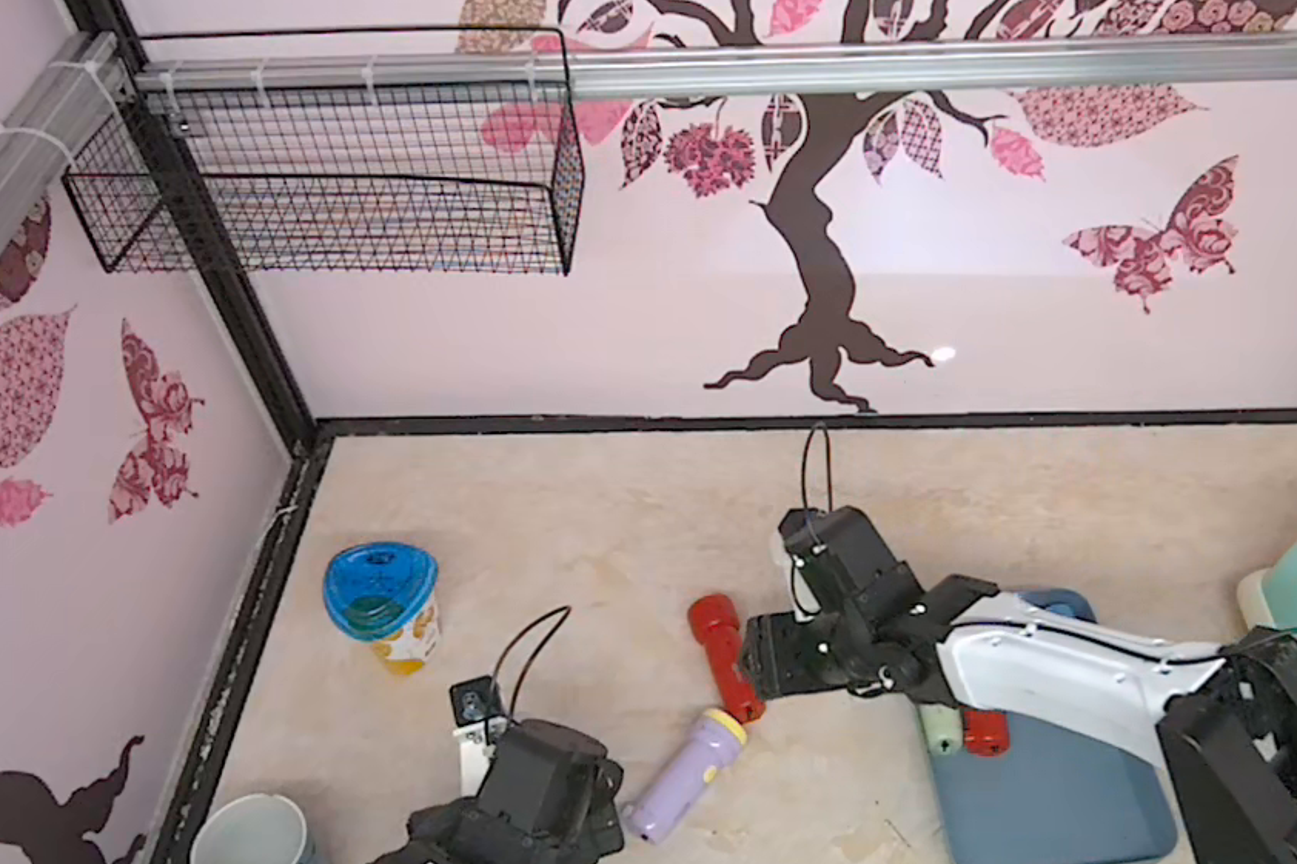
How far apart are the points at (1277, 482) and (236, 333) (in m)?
1.091
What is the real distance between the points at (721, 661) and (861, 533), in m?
0.284
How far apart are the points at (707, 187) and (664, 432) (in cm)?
27.5
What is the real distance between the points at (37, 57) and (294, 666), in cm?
54.1
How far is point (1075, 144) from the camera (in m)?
1.048
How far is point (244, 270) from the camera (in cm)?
109.5
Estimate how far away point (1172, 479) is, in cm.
119.4
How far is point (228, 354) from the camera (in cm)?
114.5
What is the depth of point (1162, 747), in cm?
54.6
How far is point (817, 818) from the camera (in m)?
0.946
